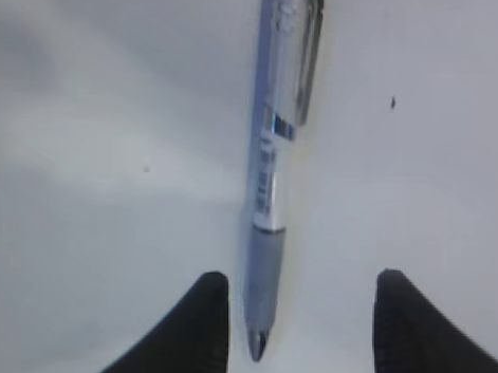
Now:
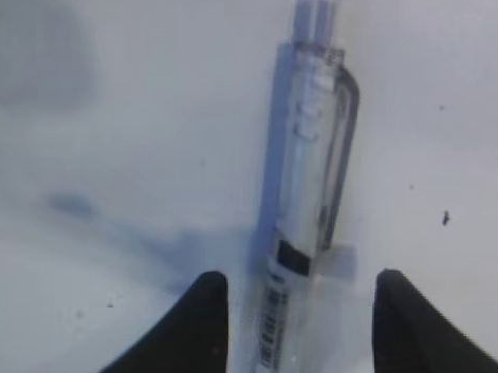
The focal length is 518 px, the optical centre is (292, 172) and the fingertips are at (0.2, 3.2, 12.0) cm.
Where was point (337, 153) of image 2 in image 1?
[309, 47]
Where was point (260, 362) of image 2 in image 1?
[256, 210]
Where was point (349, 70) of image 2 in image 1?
out of view
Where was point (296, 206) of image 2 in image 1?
[280, 84]
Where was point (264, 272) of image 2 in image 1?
[257, 138]
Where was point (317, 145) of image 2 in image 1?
[294, 36]
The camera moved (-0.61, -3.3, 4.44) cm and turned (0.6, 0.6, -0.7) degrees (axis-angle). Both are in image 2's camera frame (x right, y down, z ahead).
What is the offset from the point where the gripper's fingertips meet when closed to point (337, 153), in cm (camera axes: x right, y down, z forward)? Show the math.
Same point in image 1: (309, 47)
Lens distortion: small
Corrected for the turn = (309, 47) rotated by (-0.6, -0.6, 0.7) degrees = (305, 53)
Parallax in y = 53 - 153 = -100 px
Pixels from centre = 53 - 172 = -119 px
Depth = (focal length * move down - pixels from centre * move ahead) / parallax = (518 * (-3.3) - (-119) * 4.44) / (-100) = (-1709.4 - (-528.36)) / (-100) = -1181.04 / (-100) = 11.8 cm
Right of the camera = (x - centre x) * depth / focal length = (337 - 292) * 11.8 / 518 = 1.0 cm
Down from the camera = (y - centre y) * depth / focal length = (153 - 172) * 11.8 / 518 = -0.4 cm
From the fingertips = (right, down, depth) - fingertips = (1.0, -0.4, 11.8) - (0.2, 3.2, 12.0) = (0.8, -3.6, -0.2) cm
Between the fingers? no
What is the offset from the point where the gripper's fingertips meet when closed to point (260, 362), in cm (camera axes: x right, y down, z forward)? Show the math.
Same point in image 1: (256, 210)
Lens distortion: small
Corrected for the turn = (256, 210) rotated by (-0.6, -0.6, 0.7) degrees = (250, 215)
Parallax in y = 215 - 362 = -147 px
Pixels from centre = 215 - 172 = 43 px
Depth = (focal length * move down - pixels from centre * move ahead) / parallax = (518 * (-3.3) - 43 * 4.44) / (-147) = (-1709.4 - 190.92) / (-147) = -1900.32 / (-147) = 12.9 cm
Right of the camera = (x - centre x) * depth / focal length = (260 - 292) * 12.9 / 518 = -0.8 cm
Down from the camera = (y - centre y) * depth / focal length = (362 - 172) * 12.9 / 518 = 4.7 cm
From the fingertips = (right, down, depth) - fingertips = (-0.8, 4.7, 12.9) - (0.2, 3.2, 12.0) = (-1.0, 1.5, 0.9) cm
Between the fingers? maybe
